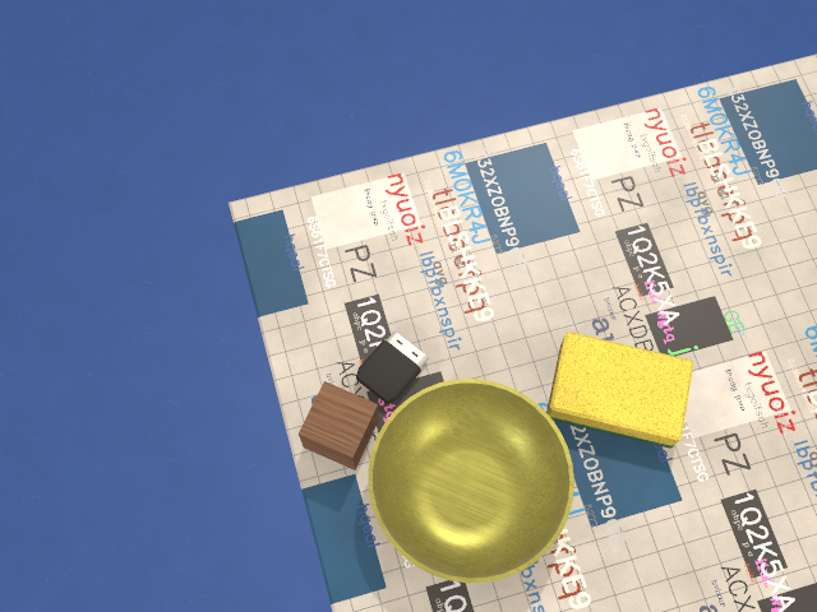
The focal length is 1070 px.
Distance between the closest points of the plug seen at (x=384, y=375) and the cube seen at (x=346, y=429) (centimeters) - 1.2 centimetres
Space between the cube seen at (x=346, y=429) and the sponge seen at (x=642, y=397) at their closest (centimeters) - 11.8 centimetres
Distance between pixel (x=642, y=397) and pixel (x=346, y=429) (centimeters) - 20.5 centimetres
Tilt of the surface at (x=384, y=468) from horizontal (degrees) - 57 deg
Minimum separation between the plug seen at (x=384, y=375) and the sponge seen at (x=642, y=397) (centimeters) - 9.0 centimetres
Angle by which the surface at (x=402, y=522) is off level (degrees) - 44 deg
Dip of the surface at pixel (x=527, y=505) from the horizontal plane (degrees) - 32 deg
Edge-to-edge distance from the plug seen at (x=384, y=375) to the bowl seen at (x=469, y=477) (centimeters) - 2.3 centimetres
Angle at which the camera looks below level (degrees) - 69 deg
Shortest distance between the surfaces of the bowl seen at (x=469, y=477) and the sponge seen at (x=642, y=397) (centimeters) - 1.3 centimetres
